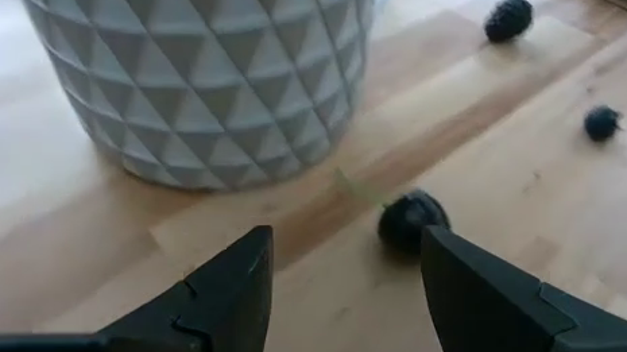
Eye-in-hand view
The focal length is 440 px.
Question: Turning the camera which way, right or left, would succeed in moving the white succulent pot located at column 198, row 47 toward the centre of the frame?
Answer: left

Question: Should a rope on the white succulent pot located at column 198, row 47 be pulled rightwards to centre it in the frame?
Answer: yes

